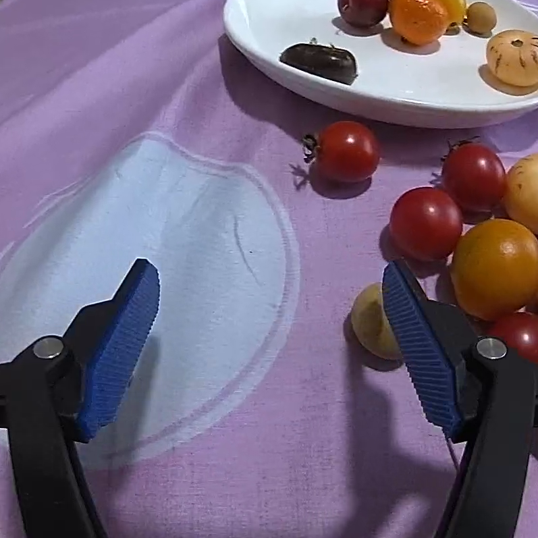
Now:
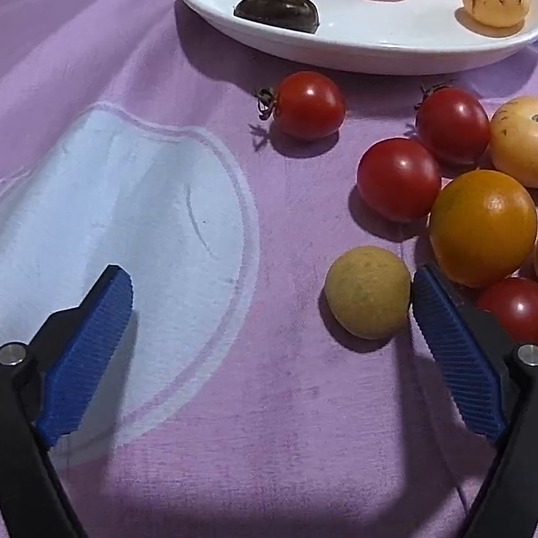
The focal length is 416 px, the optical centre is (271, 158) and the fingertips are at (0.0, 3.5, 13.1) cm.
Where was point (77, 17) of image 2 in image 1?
[122, 44]
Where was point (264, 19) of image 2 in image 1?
[309, 68]
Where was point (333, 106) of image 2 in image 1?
[369, 154]
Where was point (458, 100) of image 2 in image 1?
[480, 155]
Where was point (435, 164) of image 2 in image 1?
[458, 212]
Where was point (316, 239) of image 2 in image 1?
[350, 272]
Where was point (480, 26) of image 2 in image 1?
[501, 84]
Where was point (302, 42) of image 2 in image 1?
[342, 92]
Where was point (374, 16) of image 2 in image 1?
[405, 69]
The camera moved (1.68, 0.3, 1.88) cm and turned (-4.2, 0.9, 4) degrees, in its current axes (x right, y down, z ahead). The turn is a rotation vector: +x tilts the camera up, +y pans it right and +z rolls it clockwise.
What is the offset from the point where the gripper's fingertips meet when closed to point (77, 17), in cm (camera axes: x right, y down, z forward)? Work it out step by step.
Same point in image 1: (122, 44)
Lens distortion: too large to triangulate
Depth by eye ≈ 27.7 cm
Right of the camera ≈ -14.7 cm
Down from the camera ≈ -10.7 cm
Offset = (right, down, depth) - fingertips = (-14.7, -10.7, 27.7) - (0.0, 3.5, 13.1) = (-14.7, -14.2, 14.6) cm
Between the fingers? no
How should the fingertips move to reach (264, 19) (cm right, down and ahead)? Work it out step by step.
Same point in image 1: (309, 68)
Lens distortion: small
Without the rotation = (309, 68) rotated by (4.2, -0.9, -4) degrees = (296, 33)
Disparity in x = 296 - 264 = 32 px
Pixels from centre = 296 - 271 = 25 px
Depth = (focal length × move right - pixels from centre × move ahead) / disparity = (416 × 1.68 - 25 × 1.88) / 32 = (698.88 - 47) / 32 = 651.88 / 32 = 20.4 cm
Right of the camera ≈ -0.4 cm
Down from the camera ≈ -7.1 cm
Offset = (right, down, depth) - fingertips = (-0.4, -7.1, 20.4) - (0.0, 3.5, 13.1) = (-0.4, -10.6, 7.3) cm
Between the fingers? no
